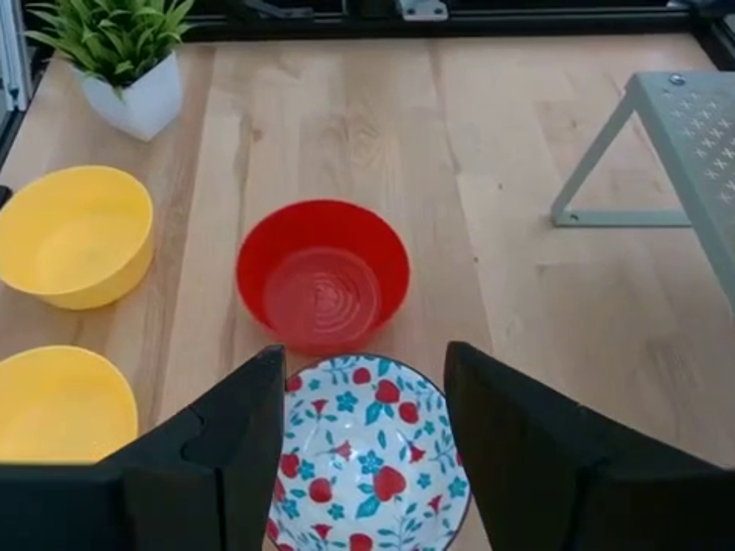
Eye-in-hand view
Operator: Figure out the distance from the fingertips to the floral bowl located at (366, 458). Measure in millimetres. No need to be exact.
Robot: 219
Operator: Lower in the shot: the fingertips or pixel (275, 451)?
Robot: pixel (275, 451)
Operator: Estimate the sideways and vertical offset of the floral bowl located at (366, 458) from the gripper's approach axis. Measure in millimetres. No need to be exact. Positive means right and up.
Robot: 23, -156
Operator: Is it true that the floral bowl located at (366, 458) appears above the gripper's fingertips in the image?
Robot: no
